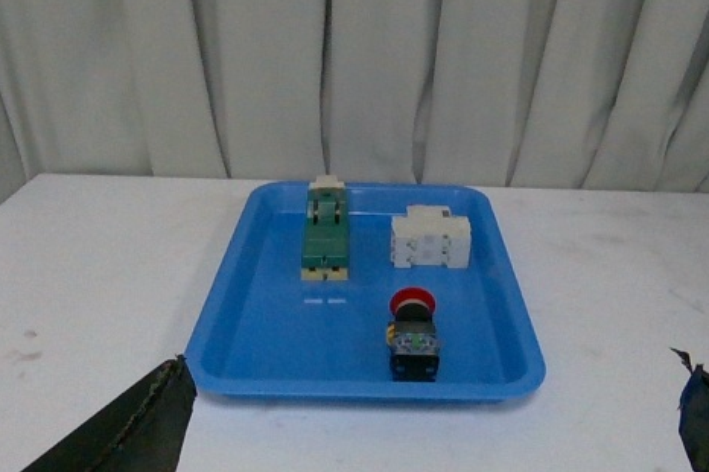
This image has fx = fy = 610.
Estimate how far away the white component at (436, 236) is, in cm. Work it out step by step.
Physical span ≈ 7.6 cm
Edge pixels: (391, 236), (470, 236)
Span in the image = 470 − 391 = 79 px
Depth = focal length × physical span ÷ span in the image = 610 × 7.6 ÷ 79 = 58.7 cm
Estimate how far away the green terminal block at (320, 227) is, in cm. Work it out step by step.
Physical span ≈ 4.2 cm
Edge pixels: (305, 227), (347, 227)
Span in the image = 347 − 305 = 42 px
Depth = focal length × physical span ÷ span in the image = 610 × 4.2 ÷ 42 = 61.0 cm
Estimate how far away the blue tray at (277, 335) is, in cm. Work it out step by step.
Physical span ≈ 25.7 cm
Edge pixels: (211, 289), (519, 295)
Span in the image = √((519 − 211)² + (295 − 289)²) = 308 px
Depth = focal length × physical span ÷ span in the image = 610 × 25.7 ÷ 308 = 50.9 cm
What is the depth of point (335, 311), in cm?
53.4
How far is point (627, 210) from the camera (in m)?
0.722
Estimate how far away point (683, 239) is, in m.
0.665
